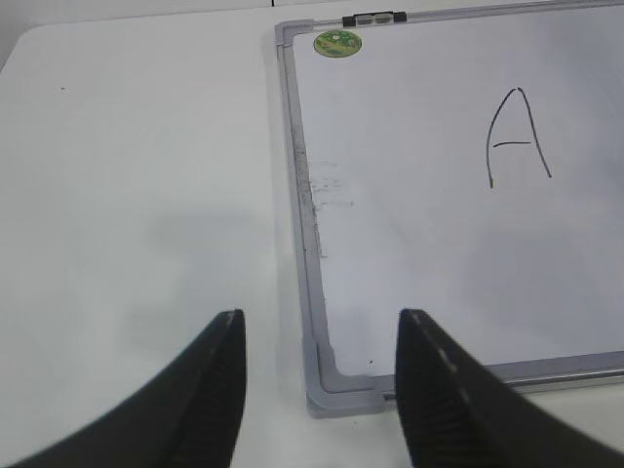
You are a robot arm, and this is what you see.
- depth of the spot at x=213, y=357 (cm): 9.2
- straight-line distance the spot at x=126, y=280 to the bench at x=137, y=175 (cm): 11.1
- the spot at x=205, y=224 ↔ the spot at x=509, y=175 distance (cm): 25.8
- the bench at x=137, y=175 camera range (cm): 43.4
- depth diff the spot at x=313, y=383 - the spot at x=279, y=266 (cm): -6.8
